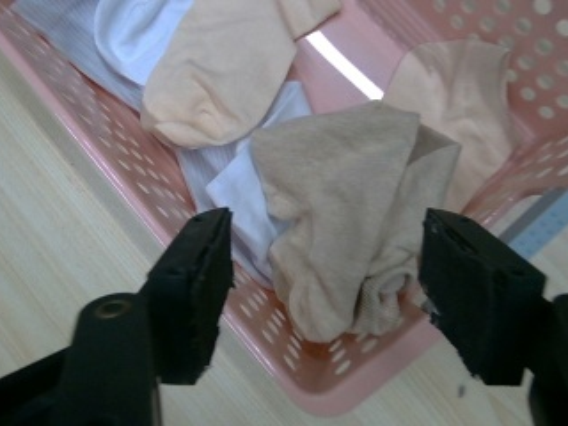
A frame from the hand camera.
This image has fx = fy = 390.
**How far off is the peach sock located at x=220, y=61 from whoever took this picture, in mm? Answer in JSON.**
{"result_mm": 236}

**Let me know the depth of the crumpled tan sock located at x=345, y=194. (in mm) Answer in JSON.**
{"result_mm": 183}

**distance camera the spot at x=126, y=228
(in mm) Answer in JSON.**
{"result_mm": 254}

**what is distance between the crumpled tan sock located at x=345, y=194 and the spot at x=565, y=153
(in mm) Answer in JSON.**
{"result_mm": 113}

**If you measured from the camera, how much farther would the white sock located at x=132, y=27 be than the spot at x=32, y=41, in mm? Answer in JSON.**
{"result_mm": 37}

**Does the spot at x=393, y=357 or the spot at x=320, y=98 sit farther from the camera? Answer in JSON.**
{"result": "spot at x=320, y=98"}

